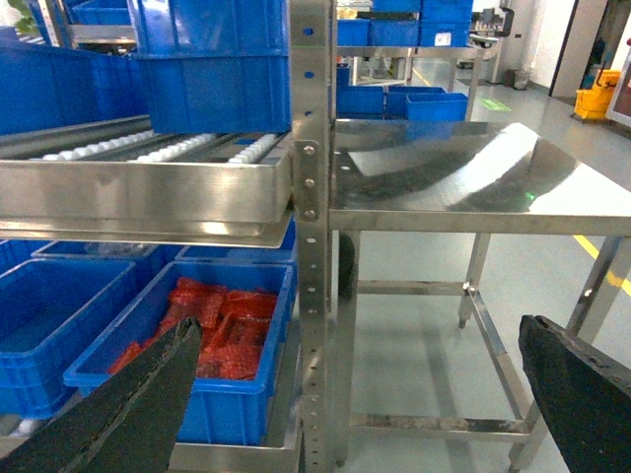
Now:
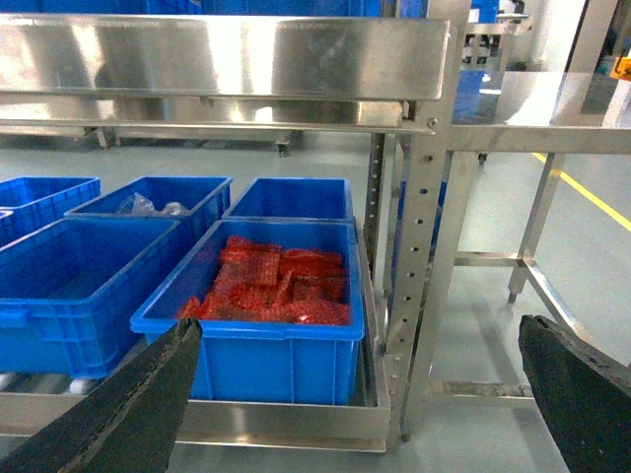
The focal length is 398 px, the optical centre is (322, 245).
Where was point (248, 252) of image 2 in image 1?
[195, 293]
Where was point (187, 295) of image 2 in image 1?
[129, 340]
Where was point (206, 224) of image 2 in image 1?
[164, 261]
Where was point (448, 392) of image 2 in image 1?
[371, 425]
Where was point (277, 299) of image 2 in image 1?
[211, 343]
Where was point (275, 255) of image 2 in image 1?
[219, 297]
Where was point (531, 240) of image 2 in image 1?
[474, 274]
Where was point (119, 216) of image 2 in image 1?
[81, 257]
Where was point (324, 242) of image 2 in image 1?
[267, 283]
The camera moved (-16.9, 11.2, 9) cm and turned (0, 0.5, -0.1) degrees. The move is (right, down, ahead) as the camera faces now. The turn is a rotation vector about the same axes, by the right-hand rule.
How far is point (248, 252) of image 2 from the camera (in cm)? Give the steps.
Same point in image 1: (195, 293)
Lens distortion: small
Without the rotation = (195, 293) rotated by (0, -0.5, 0.1) degrees = (191, 293)
Disparity in x = 191 - 248 = -57 px
Pixels from centre = 191 - 322 = -131 px
Depth = (focal length * move right - pixels from centre * move ahead) / disparity = (398 * (-16.9) - (-131) * 9) / (-57) = (-6726.2 - (-1179)) / (-57) = -5547.2 / (-57) = 97.3 cm
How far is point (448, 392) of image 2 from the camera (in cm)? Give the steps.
Same point in image 1: (371, 425)
Lens distortion: small
Without the rotation = (371, 425) rotated by (0, -0.5, 0.1) degrees = (367, 425)
Disparity in x = 367 - 448 = -81 px
Pixels from centre = 367 - 322 = 45 px
Depth = (focal length * move right - pixels from centre * move ahead) / disparity = (398 * (-16.9) - 45 * 9) / (-81) = (-6726.2 - 405) / (-81) = -7131.2 / (-81) = 88.0 cm
